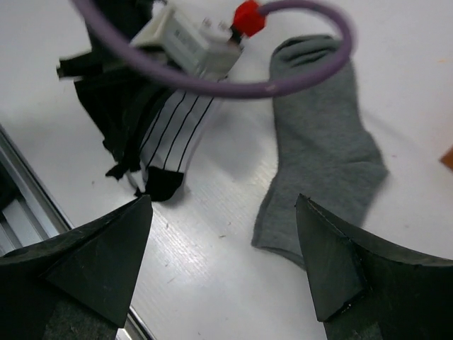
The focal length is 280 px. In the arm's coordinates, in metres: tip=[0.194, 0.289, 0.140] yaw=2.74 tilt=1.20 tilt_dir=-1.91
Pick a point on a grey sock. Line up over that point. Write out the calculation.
Grey sock: at (330, 163)
Spot straight below the gripper: (251, 229)
Gap right in the picture ≈ 0.078 m
Gap up in the picture ≈ 0.059 m
Picture right, in the arm's axes = (cos(yaw), sin(yaw)) = (cos(2.74), sin(2.74)) = (-0.920, 0.391)
Picture up, in the arm's axes = (-sin(yaw), cos(yaw)) = (-0.391, -0.920)
Move = gap right × picture right + gap up × picture up = 0.078 × (-0.920, 0.391) + 0.059 × (-0.391, -0.920) = (-0.095, -0.024) m
Goal = tip + move = (0.194, 0.289) + (-0.095, -0.024) = (0.099, 0.265) m
Distance to move = √((-0.095)² + (-0.024)²) = 0.098 m
Lined up to begin with (within 0.02 m)? 0.098 ≥ 0.02, so no
